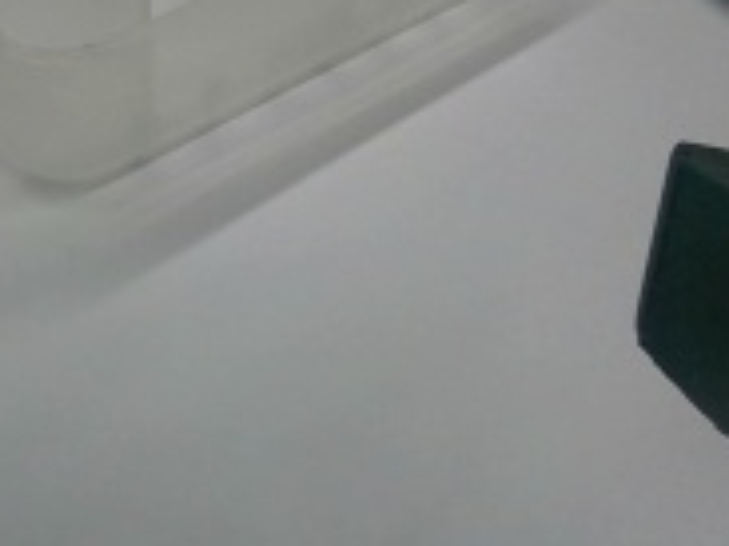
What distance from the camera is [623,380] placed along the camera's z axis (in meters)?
0.215

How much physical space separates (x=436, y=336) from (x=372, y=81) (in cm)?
10.0

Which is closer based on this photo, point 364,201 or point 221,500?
point 221,500

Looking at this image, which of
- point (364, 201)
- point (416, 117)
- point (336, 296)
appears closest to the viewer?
point (336, 296)

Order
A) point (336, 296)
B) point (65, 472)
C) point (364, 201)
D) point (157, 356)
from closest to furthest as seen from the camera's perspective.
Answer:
point (65, 472), point (157, 356), point (336, 296), point (364, 201)

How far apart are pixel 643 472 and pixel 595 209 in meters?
0.081

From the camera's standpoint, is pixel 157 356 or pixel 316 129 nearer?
pixel 157 356

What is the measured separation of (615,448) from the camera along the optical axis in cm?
20.1

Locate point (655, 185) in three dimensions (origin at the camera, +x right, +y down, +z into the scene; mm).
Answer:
(83, -26, 265)

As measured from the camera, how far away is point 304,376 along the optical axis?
7.76 inches

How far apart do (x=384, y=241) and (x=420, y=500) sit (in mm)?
72

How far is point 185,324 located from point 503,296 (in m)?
0.080

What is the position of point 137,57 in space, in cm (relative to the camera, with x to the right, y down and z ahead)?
(-5.4, -5.1, 19.6)

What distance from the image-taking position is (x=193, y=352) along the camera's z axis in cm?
19.5

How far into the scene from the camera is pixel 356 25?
0.871 feet

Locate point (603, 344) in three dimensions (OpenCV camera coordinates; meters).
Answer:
(0.056, 0.017, 0.221)

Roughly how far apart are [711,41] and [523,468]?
202mm

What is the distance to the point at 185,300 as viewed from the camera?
0.670 feet

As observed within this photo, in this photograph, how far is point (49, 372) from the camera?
0.184m

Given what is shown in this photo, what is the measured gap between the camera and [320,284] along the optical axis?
21.6 centimetres

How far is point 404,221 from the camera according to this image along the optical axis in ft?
0.777

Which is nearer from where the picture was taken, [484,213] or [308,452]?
[308,452]

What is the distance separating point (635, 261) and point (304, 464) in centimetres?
11.1
